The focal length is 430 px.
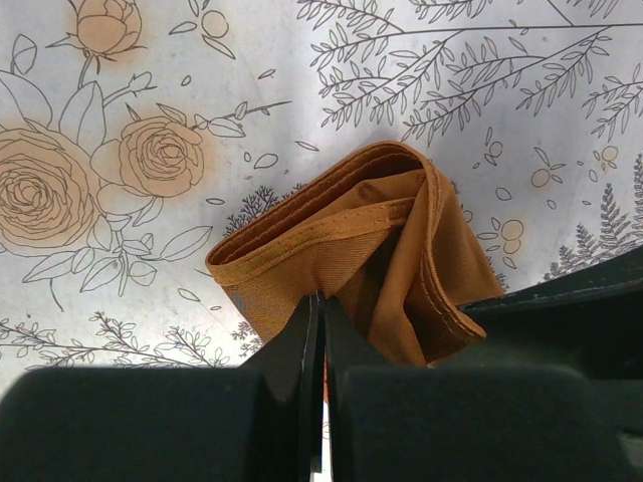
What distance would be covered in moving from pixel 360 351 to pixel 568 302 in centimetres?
6.6

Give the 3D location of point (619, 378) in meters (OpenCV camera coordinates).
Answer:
(0.089, 0.041, 0.126)

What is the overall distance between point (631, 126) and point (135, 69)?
0.192 metres

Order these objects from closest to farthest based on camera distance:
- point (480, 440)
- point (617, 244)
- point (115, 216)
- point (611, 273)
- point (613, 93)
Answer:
point (480, 440)
point (611, 273)
point (115, 216)
point (613, 93)
point (617, 244)

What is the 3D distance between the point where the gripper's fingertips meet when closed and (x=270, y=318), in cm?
2.0

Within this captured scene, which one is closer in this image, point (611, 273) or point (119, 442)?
point (119, 442)

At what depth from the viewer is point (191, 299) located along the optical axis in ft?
0.526

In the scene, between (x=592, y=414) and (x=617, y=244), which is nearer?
(x=592, y=414)

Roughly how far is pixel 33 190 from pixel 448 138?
14.1cm

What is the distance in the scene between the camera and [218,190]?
0.486ft

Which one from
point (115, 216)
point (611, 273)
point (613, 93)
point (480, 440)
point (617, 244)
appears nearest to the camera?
point (480, 440)

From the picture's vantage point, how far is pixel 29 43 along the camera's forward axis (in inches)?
4.77

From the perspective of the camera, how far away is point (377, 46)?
0.143 meters

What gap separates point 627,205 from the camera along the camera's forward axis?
0.193 m

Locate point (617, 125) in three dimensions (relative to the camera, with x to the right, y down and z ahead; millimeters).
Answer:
(123, -48, 176)

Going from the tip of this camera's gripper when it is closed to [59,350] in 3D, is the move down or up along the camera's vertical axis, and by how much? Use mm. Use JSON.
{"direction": "down", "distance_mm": 19}

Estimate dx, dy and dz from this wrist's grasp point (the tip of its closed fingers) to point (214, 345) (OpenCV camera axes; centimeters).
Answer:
(-4.2, 2.1, 2.1)

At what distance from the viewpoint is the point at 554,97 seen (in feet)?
0.541

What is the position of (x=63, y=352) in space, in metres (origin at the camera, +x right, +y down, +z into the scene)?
(-0.093, 0.041, 0.156)

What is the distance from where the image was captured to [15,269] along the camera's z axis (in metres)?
0.142

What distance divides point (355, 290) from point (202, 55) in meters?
0.088

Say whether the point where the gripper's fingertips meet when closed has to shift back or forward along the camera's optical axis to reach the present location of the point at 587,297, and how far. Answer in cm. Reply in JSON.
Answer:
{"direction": "back", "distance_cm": 3.2}

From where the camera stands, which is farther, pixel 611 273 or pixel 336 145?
pixel 336 145

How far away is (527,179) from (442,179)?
0.179 ft

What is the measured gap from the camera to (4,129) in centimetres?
12.7

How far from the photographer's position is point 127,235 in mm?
146

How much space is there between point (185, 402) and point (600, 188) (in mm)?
206
